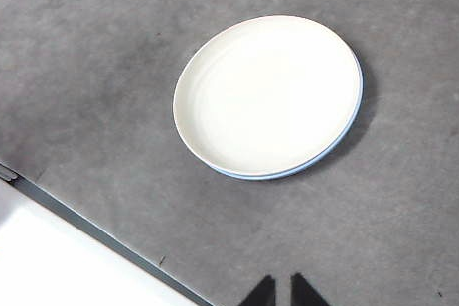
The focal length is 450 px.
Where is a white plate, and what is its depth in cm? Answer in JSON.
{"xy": [267, 96], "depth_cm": 49.6}
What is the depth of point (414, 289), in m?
0.38
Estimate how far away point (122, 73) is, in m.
0.59
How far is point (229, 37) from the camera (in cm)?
52.6
